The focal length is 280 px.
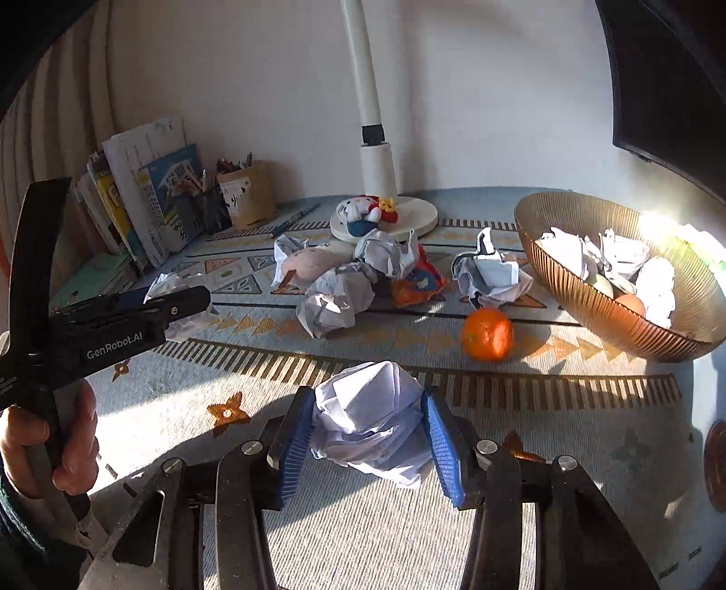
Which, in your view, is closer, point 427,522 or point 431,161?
point 427,522

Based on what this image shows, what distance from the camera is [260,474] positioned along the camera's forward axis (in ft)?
0.218

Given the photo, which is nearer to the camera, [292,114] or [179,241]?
[292,114]

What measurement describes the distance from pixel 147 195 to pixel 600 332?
691 millimetres

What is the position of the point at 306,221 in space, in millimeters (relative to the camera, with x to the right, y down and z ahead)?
(-103, -173, 455)

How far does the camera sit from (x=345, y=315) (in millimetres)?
210

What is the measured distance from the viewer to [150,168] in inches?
13.92

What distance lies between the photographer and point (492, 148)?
14.09 inches

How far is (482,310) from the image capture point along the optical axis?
7.23 inches

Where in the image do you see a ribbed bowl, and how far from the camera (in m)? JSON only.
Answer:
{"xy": [590, 290], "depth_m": 0.135}

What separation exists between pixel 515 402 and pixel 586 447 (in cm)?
6.4

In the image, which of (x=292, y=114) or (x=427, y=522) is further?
(x=292, y=114)

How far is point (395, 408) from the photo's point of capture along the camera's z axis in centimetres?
10.6

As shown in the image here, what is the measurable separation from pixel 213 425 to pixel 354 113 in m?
0.481

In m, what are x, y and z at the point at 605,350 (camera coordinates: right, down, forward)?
(0.208, 0.025, 0.177)

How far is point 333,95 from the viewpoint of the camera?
35.6cm

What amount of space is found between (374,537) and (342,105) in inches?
21.35

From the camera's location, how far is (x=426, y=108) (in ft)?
1.122

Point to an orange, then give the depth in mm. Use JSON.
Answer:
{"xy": [487, 335], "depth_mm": 175}
